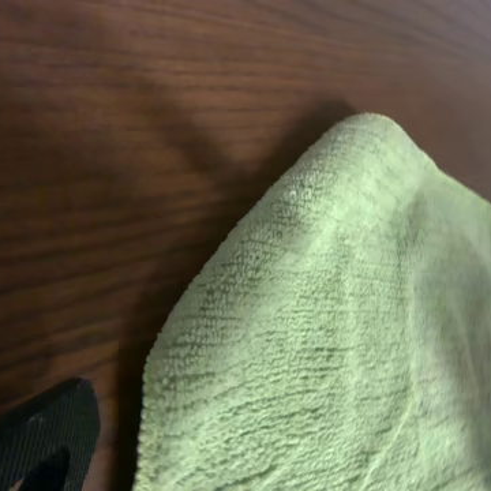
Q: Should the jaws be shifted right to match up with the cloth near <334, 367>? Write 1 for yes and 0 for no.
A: 1
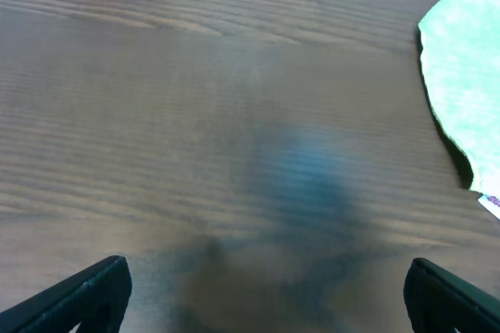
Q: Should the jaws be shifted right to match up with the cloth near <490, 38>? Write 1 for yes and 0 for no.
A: 1
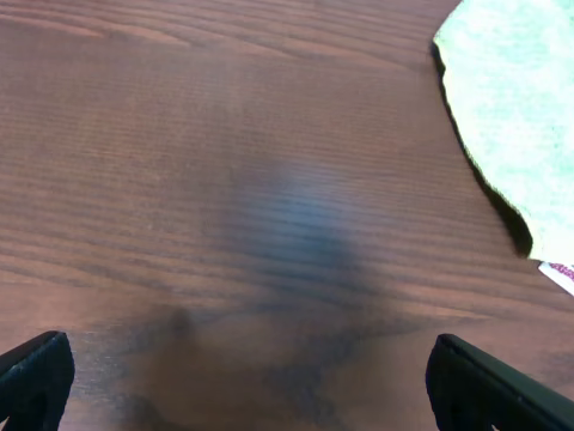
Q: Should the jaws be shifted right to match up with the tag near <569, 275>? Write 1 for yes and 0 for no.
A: 1
